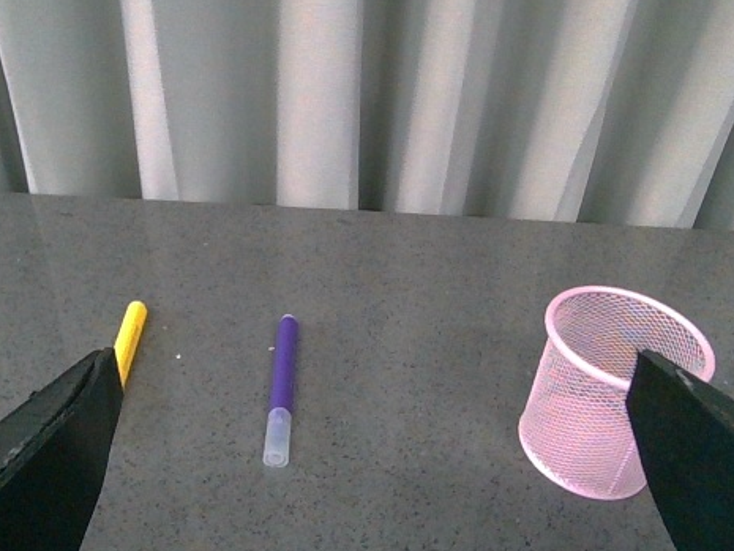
Input: how far from the purple pen are the gripper tips right now
Measure in mm. A rough figure will do.
Output: The fingertips are 331 mm from the purple pen.
Input: Should you shift left or right to be lined up with the yellow marker?
Output: The answer is left.
Input: How much does the wrist need to advance for the fingertips to be even with the yellow marker, in mm? A rough figure will do.
Output: Roughly 307 mm ahead of the tips.
